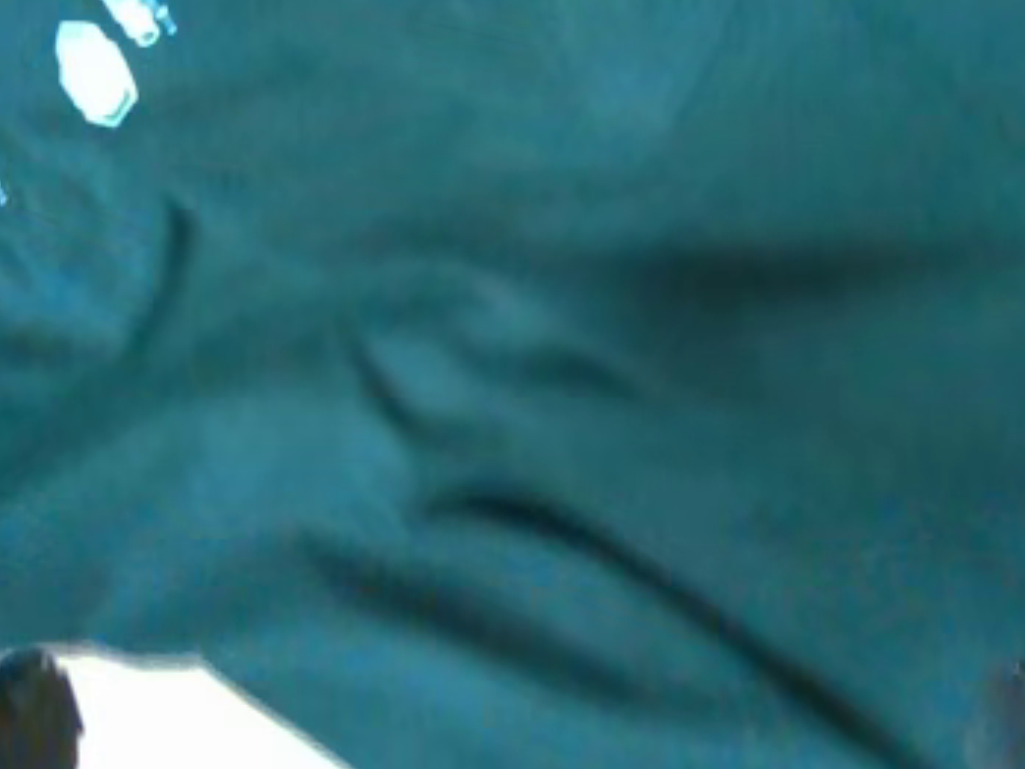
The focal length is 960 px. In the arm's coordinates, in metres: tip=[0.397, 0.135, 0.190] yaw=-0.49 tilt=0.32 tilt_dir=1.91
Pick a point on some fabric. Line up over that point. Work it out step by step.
Fabric: pixel (690, 328)
Where the gripper would land: (682, 340)
Gap right in the image: about 0.003 m
Gap up in the image: about 0.004 m
Image right, in the arm's axes = (cos(yaw), sin(yaw)) = (cos(-0.49), sin(-0.49)) = (0.882, -0.471)
Image up, in the arm's axes = (-sin(yaw), cos(yaw)) = (0.471, 0.882)
Move = gap right * image right + gap up * image up = 0.003 * (0.882, -0.471) + 0.004 * (0.471, 0.882) = (0.005, 0.002) m
New position = tip + move = (0.397, 0.135) + (0.005, 0.002) = (0.402, 0.137) m
Distance to move = sqrt(0.005^2 + 0.002^2) = 0.005 m
Lined up before moving (within 0.02 m)? 0.005 < 0.02, so yes
